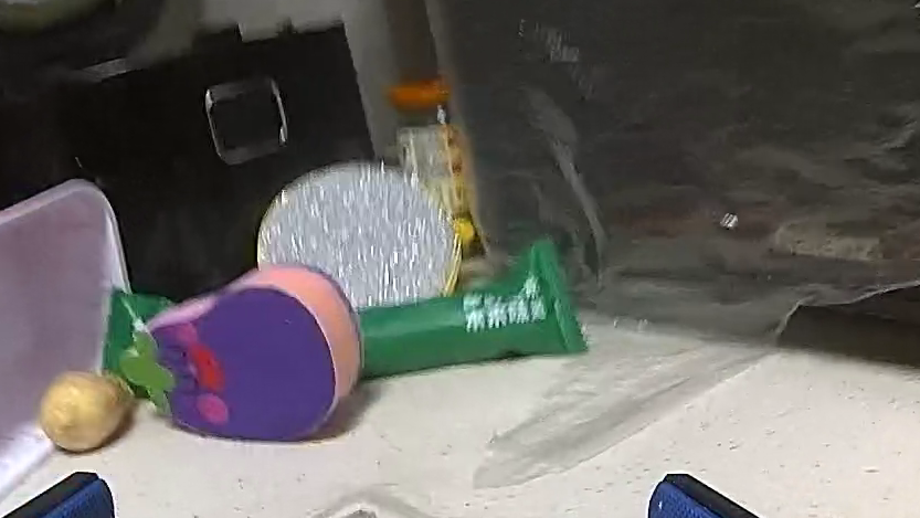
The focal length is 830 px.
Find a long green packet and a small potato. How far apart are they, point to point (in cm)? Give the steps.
Long green packet: at (466, 315), depth ≈ 37.4 cm
Small potato: at (83, 410), depth ≈ 35.6 cm
Difference across the image ≈ 18.0 cm
Depth difference = 37.4 − 35.6 = 1.8 cm
Straight-line distance = √(difference across the image² + depth difference²) = √(18.0² + 1.8²) = 18.1 cm
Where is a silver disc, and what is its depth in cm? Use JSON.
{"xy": [356, 231], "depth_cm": 45.1}
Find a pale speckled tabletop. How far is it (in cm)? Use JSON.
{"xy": [785, 467], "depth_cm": 25.1}
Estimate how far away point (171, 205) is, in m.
0.444
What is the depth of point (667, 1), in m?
0.290
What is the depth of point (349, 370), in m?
0.331
